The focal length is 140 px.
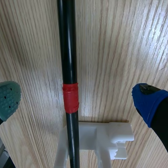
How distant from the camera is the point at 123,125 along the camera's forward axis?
162 mm

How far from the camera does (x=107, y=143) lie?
0.15 metres

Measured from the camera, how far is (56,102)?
157 millimetres

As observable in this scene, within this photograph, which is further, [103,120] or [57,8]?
[103,120]

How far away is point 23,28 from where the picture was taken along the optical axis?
4.46 inches

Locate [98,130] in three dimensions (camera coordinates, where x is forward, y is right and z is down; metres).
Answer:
(0.162, 0.018, 0.055)

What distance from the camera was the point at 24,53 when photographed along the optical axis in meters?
0.12

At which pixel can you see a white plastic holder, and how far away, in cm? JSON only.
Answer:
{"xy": [97, 134], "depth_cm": 15.9}

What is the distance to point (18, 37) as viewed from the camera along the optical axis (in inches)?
4.61

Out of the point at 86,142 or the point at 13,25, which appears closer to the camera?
the point at 13,25

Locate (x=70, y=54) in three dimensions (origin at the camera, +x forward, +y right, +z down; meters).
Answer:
(0.099, -0.010, -0.022)

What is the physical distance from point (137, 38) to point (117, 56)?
0.02 meters

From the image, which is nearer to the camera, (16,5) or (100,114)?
(16,5)

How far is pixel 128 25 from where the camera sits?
4.27 inches

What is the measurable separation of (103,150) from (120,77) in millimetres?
82

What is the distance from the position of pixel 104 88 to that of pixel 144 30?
6.6cm

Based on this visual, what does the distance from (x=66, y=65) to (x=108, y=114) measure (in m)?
0.09

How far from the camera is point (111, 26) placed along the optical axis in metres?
0.11
